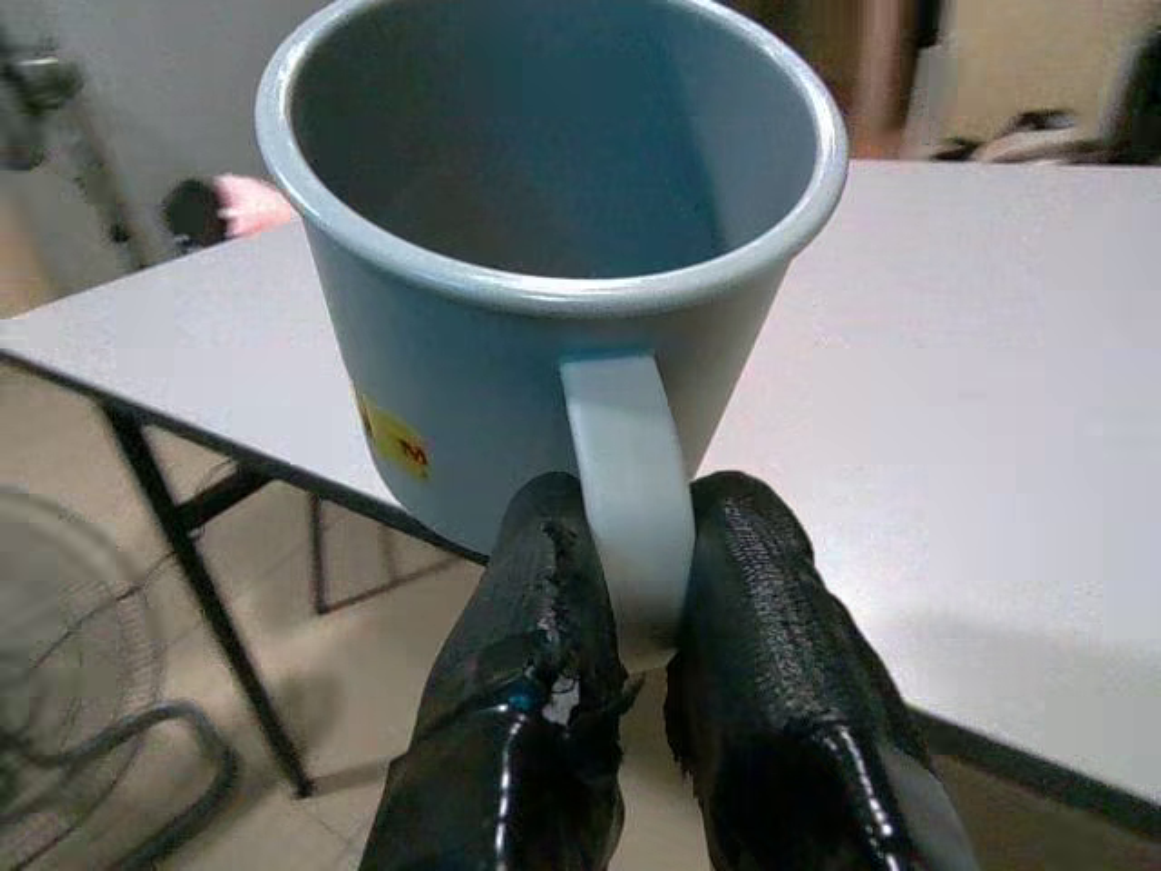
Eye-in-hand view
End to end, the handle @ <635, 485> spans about 3.4 cm.
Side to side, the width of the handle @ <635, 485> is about 1.1 cm.
